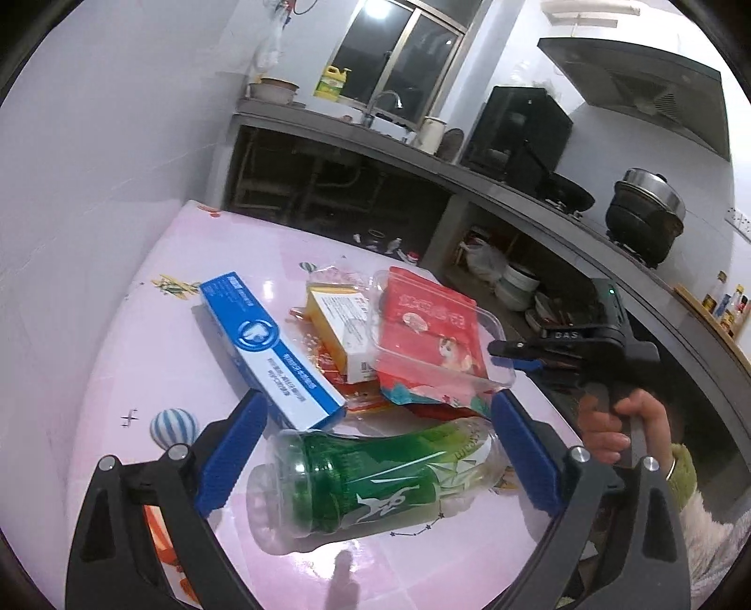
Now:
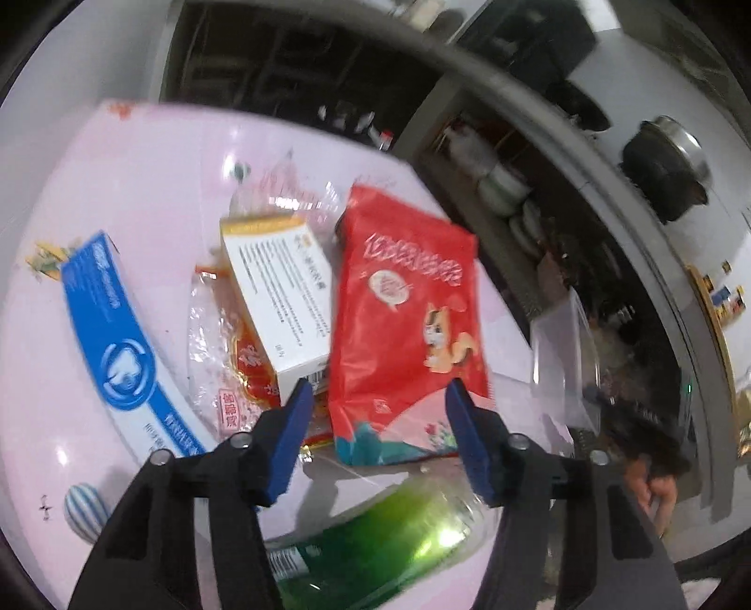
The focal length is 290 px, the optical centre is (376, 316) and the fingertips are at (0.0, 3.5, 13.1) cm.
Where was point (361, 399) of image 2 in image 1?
[400, 375]
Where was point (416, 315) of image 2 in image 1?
[433, 339]
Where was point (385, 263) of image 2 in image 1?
[412, 309]
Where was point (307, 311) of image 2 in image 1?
[365, 331]
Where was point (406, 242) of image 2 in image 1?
[425, 300]
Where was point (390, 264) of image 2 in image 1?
[415, 310]
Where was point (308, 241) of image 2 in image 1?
[363, 301]
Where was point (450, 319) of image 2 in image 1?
[457, 345]
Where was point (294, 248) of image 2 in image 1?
[355, 302]
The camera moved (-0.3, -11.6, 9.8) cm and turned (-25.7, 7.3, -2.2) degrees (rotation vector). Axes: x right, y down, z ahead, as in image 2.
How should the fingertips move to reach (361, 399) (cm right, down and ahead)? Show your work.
In image 1: (400, 375)
Lens distortion: small
Without the rotation = (400, 375) rotated by (25.7, -7.3, 2.2) degrees = (363, 243)
Disparity in y = 243 − 399 = -156 px
Pixels from centre = 243 − 316 = -73 px
Depth = (focal length × move down − pixels from centre × move ahead) ÷ disparity = (290 × (-11.6) − (-73) × 9.8) ÷ (-156) = (-3364 − (-715.4)) ÷ (-156) = -2648.6 ÷ (-156) = 17.0 cm
Right of the camera ≈ -0.9 cm
Down from the camera ≈ 5.0 cm
From the fingertips = (right, down, depth) − fingertips = (-0.9, 5.0, 17.0) − (0.0, 3.5, 13.1) = (-0.9, 1.5, 3.9) cm
Between the fingers? no
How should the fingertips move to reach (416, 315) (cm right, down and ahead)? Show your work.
In image 1: (433, 339)
Lens distortion: small
Without the rotation = (433, 339) rotated by (25.7, -7.3, 2.2) degrees = (399, 206)
Disparity in y = 206 − 315 = -109 px
Pixels from centre = 206 − 316 = -110 px
Depth = (focal length × move down − pixels from centre × move ahead) ÷ disparity = (290 × (-11.6) − (-110) × 9.8) ÷ (-109) = (-3364 − (-1078)) ÷ (-109) = -2286 ÷ (-109) = 21.0 cm
Right of the camera = (x − centre x) × depth ÷ focal length = (416 − 376) × 21.0 ÷ 290 = 2.9 cm
Down from the camera = (y − centre y) × depth ÷ focal length = (315 − 316) × 21.0 ÷ 290 = -0.1 cm
From the fingertips = (right, down, depth) − fingertips = (2.9, -0.1, 21.0) − (0.0, 3.5, 13.1) = (2.9, -3.6, 7.9) cm
Between the fingers? no
